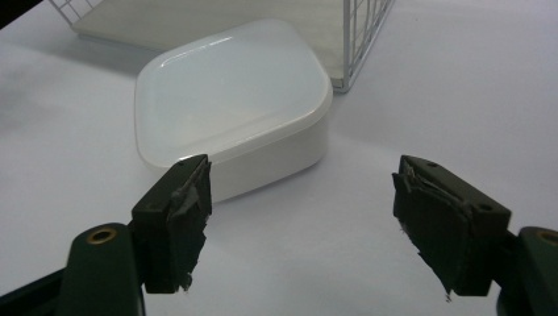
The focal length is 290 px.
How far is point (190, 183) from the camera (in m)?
0.083
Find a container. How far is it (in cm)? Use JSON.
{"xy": [229, 112], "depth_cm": 17.5}
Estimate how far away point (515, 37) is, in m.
0.246
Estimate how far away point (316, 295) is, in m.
0.171
